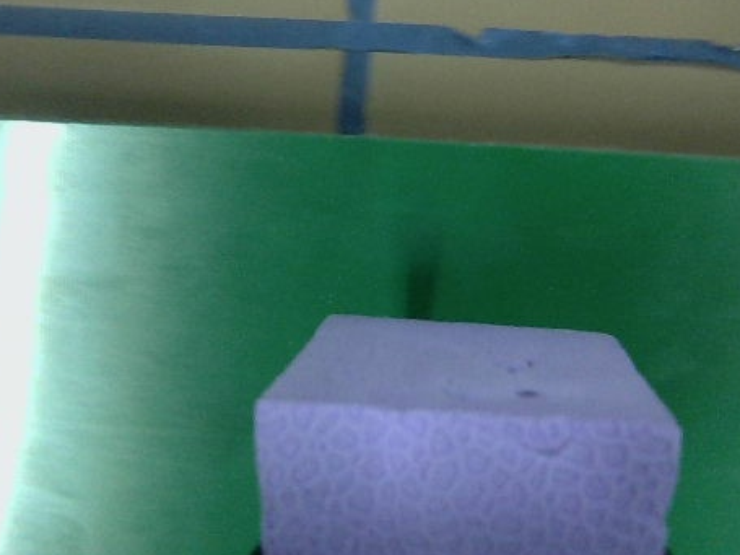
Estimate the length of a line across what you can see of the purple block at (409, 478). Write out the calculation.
True span ~ 6.0 cm
Opposite edges: (261, 478), (675, 478)
Span in pixels = 675 - 261 = 414 px
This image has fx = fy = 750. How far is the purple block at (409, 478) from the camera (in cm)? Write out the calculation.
Distance from the camera = focal length * true span / span in pixels = 750 * 6.0 / 414 = 10.9 cm
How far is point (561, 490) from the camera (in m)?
0.108
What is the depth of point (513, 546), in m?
0.110
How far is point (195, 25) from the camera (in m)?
0.276
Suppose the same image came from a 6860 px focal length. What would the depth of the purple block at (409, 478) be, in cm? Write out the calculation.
Distance from the camera = focal length * true span / span in pixels = 6860 * 6.0 / 414 = 99.4 cm
